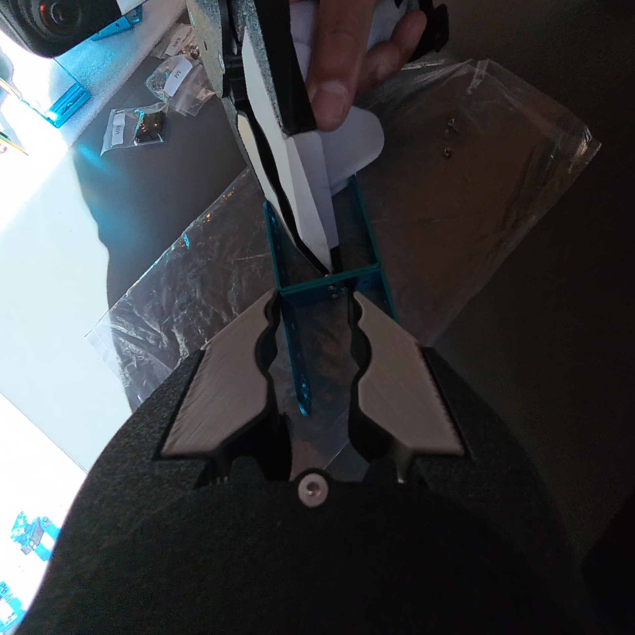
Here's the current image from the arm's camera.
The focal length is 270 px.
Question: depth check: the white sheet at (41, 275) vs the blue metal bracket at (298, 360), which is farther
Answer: The white sheet is further.

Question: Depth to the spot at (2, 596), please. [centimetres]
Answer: Looks like 15.4 centimetres.

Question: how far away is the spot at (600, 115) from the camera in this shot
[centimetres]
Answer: Looks like 15.6 centimetres.

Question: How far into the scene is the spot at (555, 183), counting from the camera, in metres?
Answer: Maybe 0.153 metres.

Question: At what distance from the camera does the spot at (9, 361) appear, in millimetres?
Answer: Roughly 194 millimetres.

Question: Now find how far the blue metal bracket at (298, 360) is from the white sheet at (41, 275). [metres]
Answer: Roughly 0.219 metres.

